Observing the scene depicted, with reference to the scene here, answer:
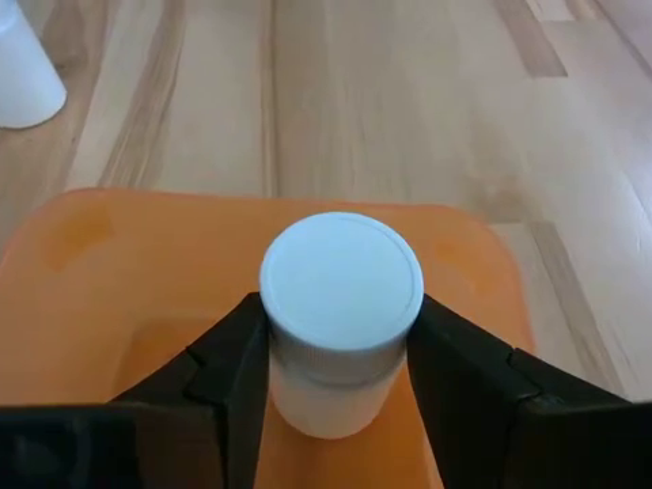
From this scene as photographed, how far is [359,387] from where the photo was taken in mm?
103

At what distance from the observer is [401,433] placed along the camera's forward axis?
14.8 centimetres

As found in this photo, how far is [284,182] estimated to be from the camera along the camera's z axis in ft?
0.669

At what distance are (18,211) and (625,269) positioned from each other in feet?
0.864

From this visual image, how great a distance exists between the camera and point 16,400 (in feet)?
0.477

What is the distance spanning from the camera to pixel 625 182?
0.696 feet

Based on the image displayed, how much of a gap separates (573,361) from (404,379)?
64 mm

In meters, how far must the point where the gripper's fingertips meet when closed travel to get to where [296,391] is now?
0.022

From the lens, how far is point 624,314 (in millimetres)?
176

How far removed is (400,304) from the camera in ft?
0.304

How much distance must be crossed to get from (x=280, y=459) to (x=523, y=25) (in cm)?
28.1

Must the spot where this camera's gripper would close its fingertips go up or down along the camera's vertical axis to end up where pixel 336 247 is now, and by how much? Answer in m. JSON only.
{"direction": "up", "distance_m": 0.018}

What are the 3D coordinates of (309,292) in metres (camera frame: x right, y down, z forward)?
(-0.004, 0.010, 0.093)

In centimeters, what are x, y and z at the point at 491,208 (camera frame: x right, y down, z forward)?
(7.4, -1.6, 20.1)

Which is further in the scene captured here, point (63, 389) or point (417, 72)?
point (417, 72)

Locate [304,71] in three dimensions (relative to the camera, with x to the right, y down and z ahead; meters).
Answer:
(-0.012, -0.098, 0.247)

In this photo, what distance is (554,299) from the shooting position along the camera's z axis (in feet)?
0.585

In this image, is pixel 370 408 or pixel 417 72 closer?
pixel 370 408

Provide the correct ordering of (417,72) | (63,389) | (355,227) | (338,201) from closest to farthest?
(355,227), (63,389), (338,201), (417,72)

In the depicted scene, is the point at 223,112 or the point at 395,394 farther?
the point at 223,112

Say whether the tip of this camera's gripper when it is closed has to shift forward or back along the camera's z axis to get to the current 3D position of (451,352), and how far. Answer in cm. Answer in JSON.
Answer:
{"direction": "back", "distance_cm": 2.9}

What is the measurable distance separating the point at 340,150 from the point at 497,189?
76 mm

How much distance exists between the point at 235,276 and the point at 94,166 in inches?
3.76

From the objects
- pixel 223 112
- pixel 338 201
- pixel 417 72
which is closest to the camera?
pixel 338 201

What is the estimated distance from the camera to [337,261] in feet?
0.319

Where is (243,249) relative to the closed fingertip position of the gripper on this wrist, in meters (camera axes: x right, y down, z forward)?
(-0.039, -0.017, 0.071)

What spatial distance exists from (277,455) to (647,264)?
16.8cm
